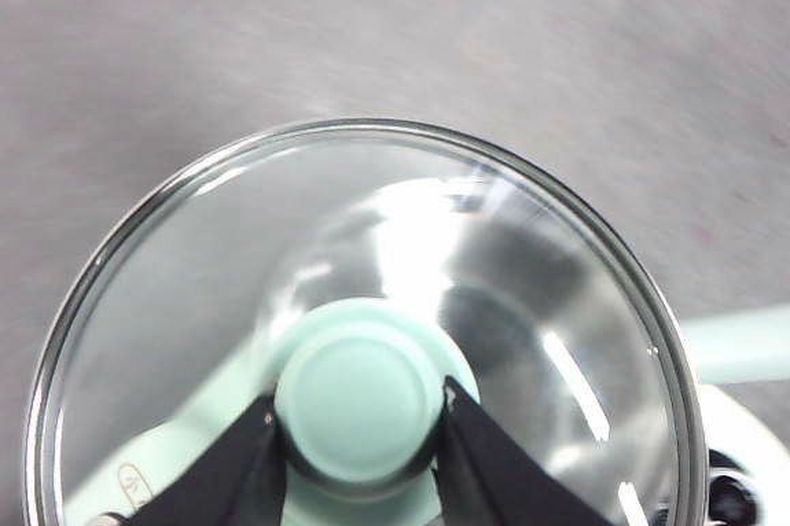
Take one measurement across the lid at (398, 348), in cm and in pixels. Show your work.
True span: about 15.3 cm
Endpoints: (45, 345), (681, 352)
Span in pixels = sqrt((681 - 45)^2 + (352 - 345)^2) = 636 px
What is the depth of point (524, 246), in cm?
16.7
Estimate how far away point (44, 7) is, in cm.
46.7
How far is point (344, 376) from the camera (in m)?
0.110
